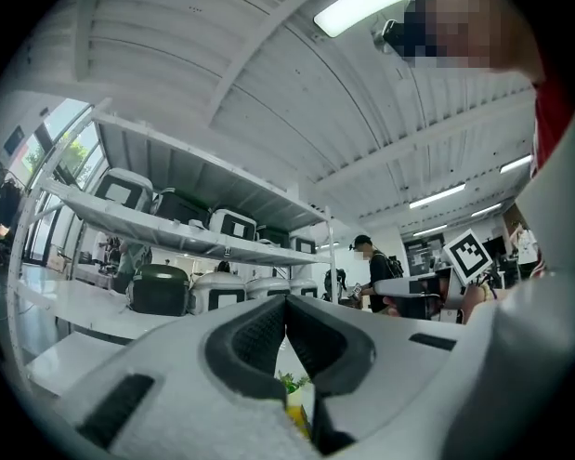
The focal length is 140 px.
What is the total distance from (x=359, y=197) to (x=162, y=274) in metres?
3.260

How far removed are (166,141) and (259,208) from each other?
852 millimetres

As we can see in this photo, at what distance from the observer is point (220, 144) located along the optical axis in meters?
1.386

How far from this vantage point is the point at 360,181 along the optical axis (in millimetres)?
2314

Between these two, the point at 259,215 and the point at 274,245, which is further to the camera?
the point at 259,215

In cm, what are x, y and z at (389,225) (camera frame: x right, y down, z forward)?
(341.3, -13.9, 408.5)

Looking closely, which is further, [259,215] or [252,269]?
[252,269]

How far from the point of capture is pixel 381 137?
1.435 meters

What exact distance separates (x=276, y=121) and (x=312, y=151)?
661mm

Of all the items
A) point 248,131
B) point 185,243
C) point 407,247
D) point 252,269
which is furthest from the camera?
point 407,247

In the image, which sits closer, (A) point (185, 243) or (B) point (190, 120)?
(A) point (185, 243)

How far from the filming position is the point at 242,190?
972 millimetres

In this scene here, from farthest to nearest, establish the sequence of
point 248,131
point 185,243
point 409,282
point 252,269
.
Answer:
1. point 252,269
2. point 248,131
3. point 185,243
4. point 409,282

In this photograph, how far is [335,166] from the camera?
80.35 inches

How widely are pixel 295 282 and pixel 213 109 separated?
181.4 centimetres

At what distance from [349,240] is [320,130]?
402.9 centimetres

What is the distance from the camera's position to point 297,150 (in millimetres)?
1775

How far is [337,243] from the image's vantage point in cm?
486.9

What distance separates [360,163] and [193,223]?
2.218 m

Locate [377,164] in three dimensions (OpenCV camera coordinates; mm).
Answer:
(1313, -937, 1717)

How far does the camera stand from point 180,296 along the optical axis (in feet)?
1.877

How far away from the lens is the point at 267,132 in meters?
1.508

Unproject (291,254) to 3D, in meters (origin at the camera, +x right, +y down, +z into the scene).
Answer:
(0.024, 0.157, 0.898)
